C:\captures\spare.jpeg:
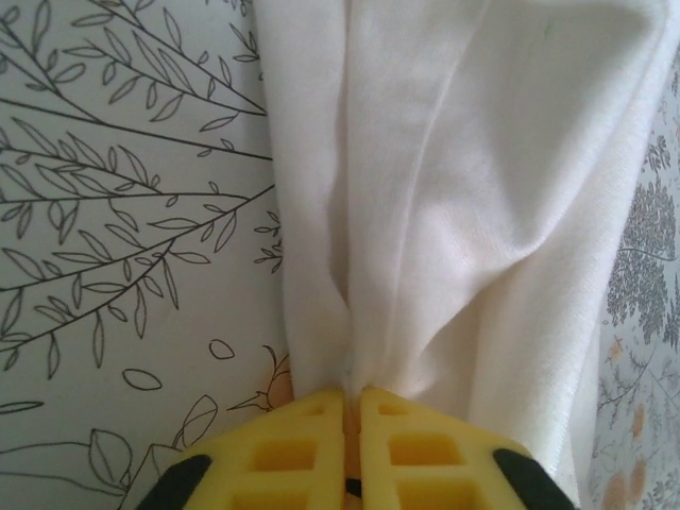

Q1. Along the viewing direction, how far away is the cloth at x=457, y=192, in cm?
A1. Approximately 10.5 cm.

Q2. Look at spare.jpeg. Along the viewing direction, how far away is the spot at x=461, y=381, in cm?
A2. 11.8 cm, roughly.

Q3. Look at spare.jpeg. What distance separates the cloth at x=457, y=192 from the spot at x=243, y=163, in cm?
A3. Looks like 5.3 cm.

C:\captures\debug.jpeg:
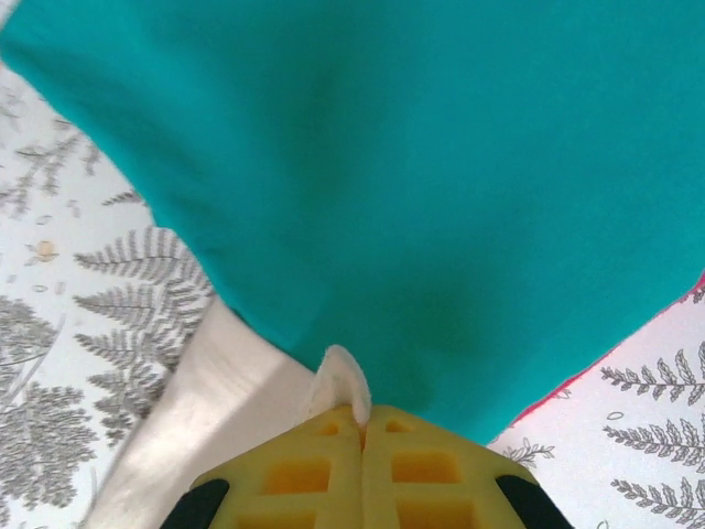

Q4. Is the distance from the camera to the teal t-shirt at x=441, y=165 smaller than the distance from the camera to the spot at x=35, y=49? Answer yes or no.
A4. Yes

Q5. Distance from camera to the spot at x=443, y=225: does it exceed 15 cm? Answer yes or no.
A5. No

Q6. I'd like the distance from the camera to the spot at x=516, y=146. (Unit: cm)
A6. 11.3 cm from the camera.

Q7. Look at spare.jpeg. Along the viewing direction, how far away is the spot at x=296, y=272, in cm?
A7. About 9.3 cm from the camera.

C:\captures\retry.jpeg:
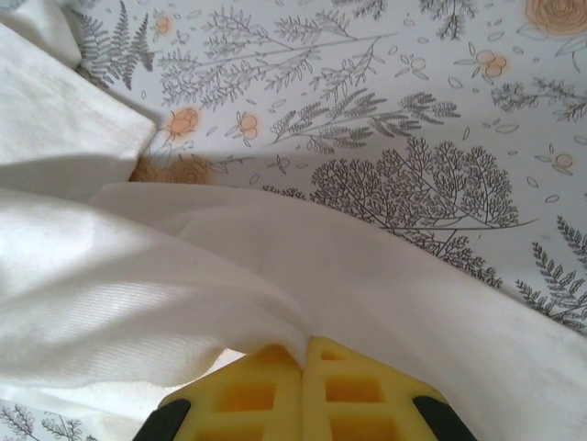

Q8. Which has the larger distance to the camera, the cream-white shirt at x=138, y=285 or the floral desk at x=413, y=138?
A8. The floral desk lies farther out.

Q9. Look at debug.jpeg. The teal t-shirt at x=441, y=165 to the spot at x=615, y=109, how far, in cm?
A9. ~4.5 cm

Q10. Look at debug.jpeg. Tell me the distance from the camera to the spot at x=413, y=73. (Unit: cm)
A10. Looks like 11.7 cm.

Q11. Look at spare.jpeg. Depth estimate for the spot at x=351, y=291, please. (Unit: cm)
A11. Roughly 9.5 cm.

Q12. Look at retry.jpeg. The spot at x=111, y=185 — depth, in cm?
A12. It's 21.9 cm away.

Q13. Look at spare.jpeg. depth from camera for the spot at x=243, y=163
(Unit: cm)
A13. Roughly 8.7 cm from the viewpoint.

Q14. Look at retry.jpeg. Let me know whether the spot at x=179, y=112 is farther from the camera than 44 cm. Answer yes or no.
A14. No

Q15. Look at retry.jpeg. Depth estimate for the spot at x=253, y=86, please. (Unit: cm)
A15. The camera is 22.8 cm from the spot at x=253, y=86.

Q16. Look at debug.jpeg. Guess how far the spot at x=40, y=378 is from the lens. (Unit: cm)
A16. About 20.3 cm from the camera.

